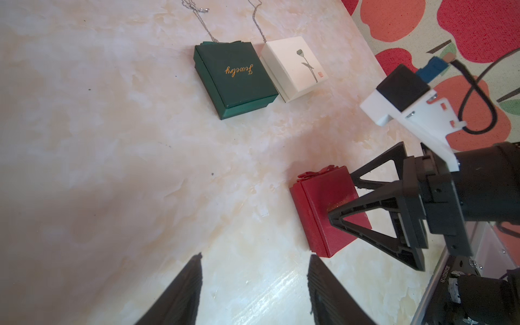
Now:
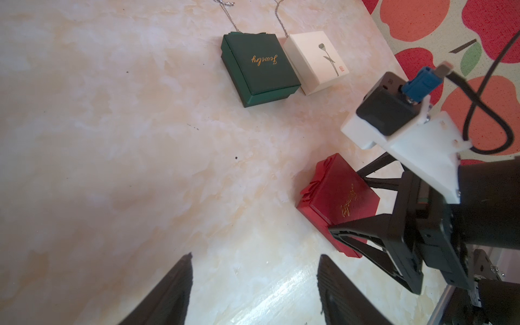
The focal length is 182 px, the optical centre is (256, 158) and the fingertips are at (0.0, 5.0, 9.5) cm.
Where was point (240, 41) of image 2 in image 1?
[213, 51]
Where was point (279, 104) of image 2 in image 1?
[257, 113]
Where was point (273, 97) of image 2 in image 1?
[250, 108]
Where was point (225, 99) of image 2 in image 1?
[200, 112]
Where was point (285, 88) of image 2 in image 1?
[261, 99]
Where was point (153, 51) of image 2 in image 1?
[119, 64]
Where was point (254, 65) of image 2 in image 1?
[229, 77]
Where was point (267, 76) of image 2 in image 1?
[242, 88]
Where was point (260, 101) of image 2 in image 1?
[236, 113]
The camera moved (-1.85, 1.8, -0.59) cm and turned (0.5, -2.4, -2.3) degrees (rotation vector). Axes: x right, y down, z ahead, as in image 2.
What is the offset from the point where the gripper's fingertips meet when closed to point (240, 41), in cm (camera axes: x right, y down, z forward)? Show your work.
Match in image 1: (213, 51)
Lens distortion: small
Corrected for the turn = (213, 51) rotated by (-0.5, 2.4, 2.3) degrees = (225, 53)
Shift in x = 225 − 240 = -15 px
Pixels from centre = 225 − 256 = -31 px
Depth = (focal length × move right − pixels from centre × move ahead) ÷ shift = (182 × (-1.85) − (-31) × (-0.59)) ÷ (-15) = (-336.7 − 18.29) ÷ (-15) = -354.99 ÷ (-15) = 23.7 cm
Right of the camera ≈ -2.1 cm
Down from the camera ≈ -14.3 cm
From the fingertips = (right, down, depth) − fingertips = (-2.1, -14.3, 23.7) − (0.0, 5.0, 9.5) = (-2.1, -19.3, 14.2) cm
If I closed now, would that point be between the fingertips? no
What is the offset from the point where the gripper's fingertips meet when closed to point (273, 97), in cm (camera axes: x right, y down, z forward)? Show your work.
Match in image 1: (250, 108)
Lens distortion: small
Corrected for the turn = (250, 108) rotated by (-0.5, 2.4, 2.3) degrees = (260, 110)
Shift in x = 260 − 273 = -13 px
Pixels from centre = 260 − 256 = 4 px
Depth = (focal length × move right − pixels from centre × move ahead) ÷ shift = (182 × (-1.85) − 4 × (-0.59)) ÷ (-13) = (-336.7 − (-2.36)) ÷ (-13) = -334.34 ÷ (-13) = 25.7 cm
Right of the camera ≈ 2.4 cm
Down from the camera ≈ -8.0 cm
From the fingertips = (right, down, depth) − fingertips = (2.4, -8.0, 25.7) − (0.0, 5.0, 9.5) = (2.4, -13.0, 16.2) cm
If I closed now, would that point be between the fingertips? no
